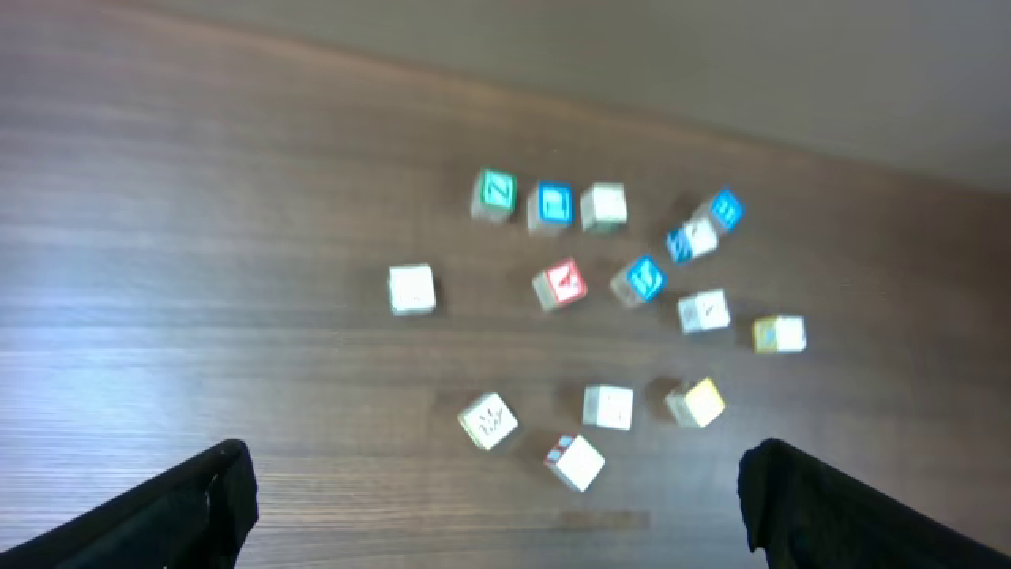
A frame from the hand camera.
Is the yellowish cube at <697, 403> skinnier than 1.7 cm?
no
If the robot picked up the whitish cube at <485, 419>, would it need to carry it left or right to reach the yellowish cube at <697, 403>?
right
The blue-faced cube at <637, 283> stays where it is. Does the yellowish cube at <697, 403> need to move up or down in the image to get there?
up
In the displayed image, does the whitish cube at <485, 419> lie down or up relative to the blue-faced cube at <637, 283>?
down
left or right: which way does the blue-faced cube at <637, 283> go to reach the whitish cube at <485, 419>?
left
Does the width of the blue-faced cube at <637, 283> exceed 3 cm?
yes
